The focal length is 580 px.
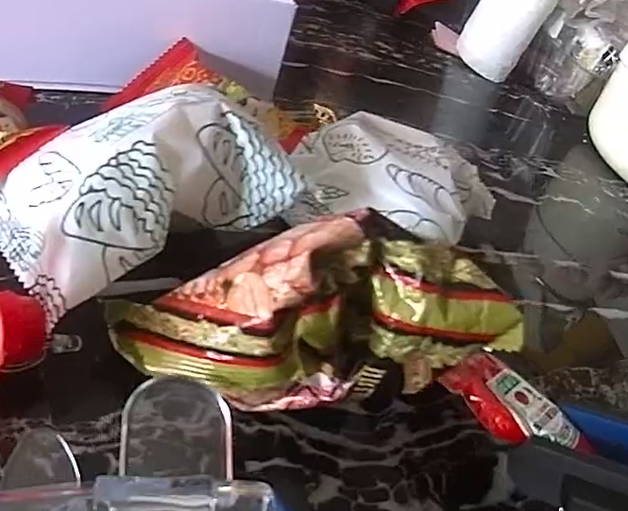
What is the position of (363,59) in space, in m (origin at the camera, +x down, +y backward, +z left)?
(-0.132, -0.384, -0.040)

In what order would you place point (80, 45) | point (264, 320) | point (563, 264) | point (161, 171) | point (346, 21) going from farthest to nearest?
point (346, 21) > point (563, 264) > point (80, 45) > point (161, 171) > point (264, 320)

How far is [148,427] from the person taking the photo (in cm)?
12.9

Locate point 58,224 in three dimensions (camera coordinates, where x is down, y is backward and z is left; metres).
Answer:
(-0.009, -0.144, 0.067)

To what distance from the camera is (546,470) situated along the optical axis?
151 millimetres

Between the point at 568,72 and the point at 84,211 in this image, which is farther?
the point at 568,72

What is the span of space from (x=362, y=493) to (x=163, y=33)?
0.21 m

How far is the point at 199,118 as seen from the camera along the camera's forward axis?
162 millimetres

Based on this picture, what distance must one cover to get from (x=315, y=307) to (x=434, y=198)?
8.5cm

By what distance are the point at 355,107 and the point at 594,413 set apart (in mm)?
215

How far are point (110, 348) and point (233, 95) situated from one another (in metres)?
0.13

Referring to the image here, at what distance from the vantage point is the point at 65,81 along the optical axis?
249mm

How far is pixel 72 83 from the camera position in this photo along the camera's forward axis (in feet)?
0.82

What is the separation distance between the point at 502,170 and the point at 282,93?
0.14m

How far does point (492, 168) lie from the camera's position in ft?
1.09

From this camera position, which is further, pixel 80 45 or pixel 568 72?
pixel 568 72

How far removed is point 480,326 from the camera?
0.474 feet

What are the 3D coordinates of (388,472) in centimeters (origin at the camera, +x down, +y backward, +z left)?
(6.3, -16.6, -2.5)

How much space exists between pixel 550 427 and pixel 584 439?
0.02 meters

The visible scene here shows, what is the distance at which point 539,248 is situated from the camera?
0.29 m

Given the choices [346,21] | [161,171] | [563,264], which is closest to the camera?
[161,171]

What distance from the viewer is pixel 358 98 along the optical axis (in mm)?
333

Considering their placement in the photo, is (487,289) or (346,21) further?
(346,21)
